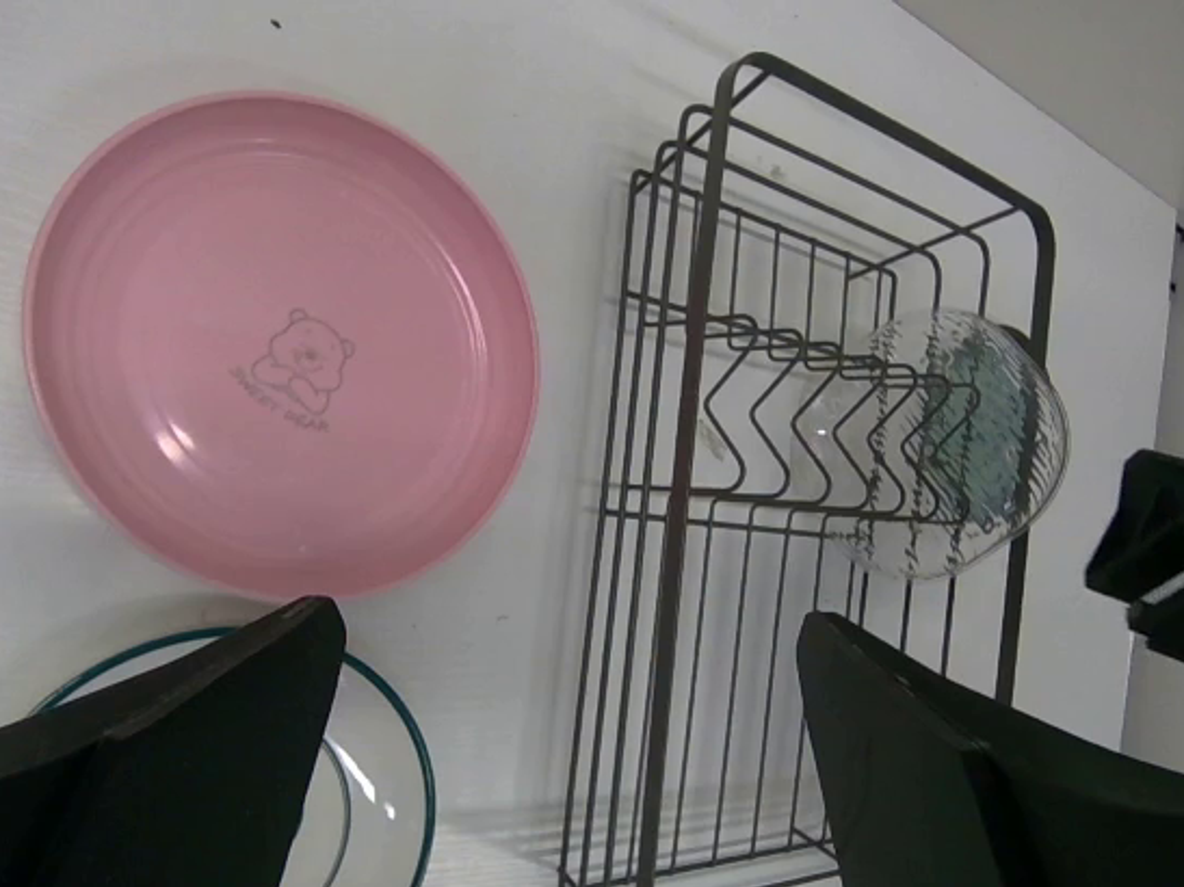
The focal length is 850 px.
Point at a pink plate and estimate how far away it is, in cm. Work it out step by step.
Pixel: (280, 347)
Edge pixels: (28, 363), (534, 327)
Span in the image = √((534 − 28)² + (363 − 327)²) = 507 px
True span ≈ 19.5 cm
Depth = focal length × true span / span in the image = 850 × 19.5 / 507 = 32.7 cm
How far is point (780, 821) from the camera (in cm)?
53.3
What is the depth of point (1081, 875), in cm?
6.2
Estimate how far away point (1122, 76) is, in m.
0.603
